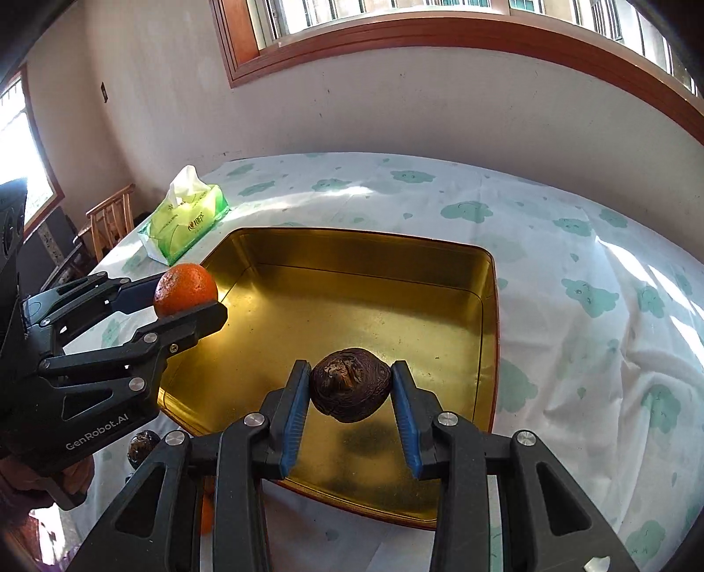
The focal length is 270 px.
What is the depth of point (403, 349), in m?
0.190
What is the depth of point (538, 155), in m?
0.369
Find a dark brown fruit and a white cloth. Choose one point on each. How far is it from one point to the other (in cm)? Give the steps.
Dark brown fruit: pixel (350, 384), depth ~ 10.5 cm
White cloth: pixel (572, 247), depth ~ 23.0 cm
Difference in the image plane ~ 27.3 cm
Depth difference = 23.0 - 10.5 = 12.5 cm
Straight-line distance = sqrt(difference in the image plane**2 + depth difference**2) = sqrt(27.3**2 + 12.5**2) = 30.0 cm
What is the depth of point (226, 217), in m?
0.380
